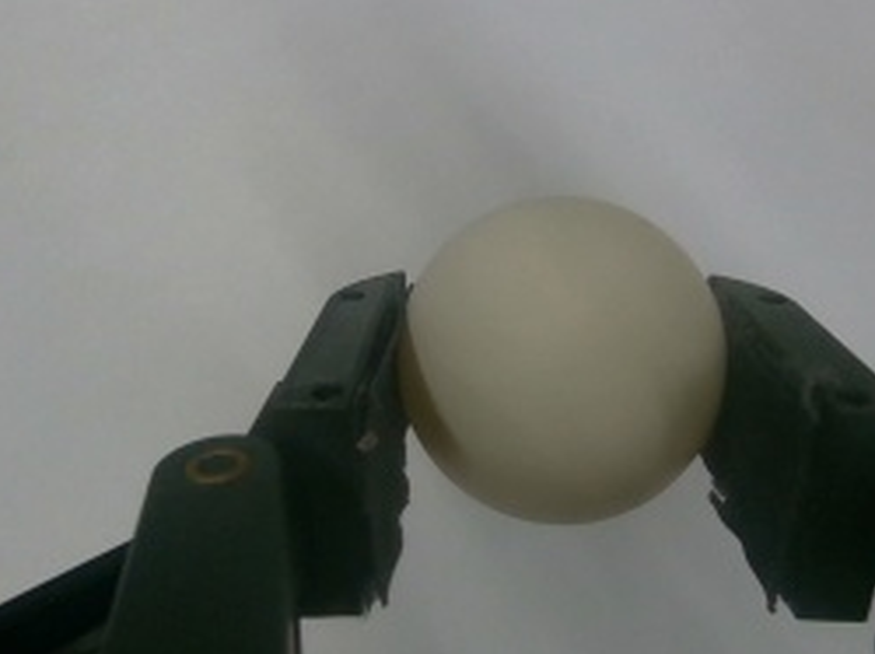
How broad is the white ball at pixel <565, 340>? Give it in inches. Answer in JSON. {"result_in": 1.5}
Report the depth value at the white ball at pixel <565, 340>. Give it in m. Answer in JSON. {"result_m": 0.083}
